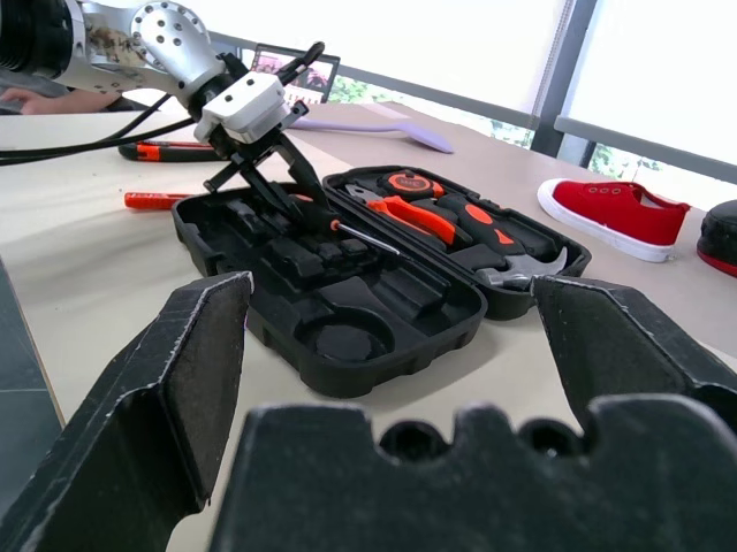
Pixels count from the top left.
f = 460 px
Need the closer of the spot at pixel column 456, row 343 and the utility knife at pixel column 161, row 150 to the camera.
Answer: The spot at pixel column 456, row 343
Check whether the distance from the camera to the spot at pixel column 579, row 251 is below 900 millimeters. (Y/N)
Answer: Y
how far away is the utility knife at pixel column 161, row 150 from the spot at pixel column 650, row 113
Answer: 760 millimeters
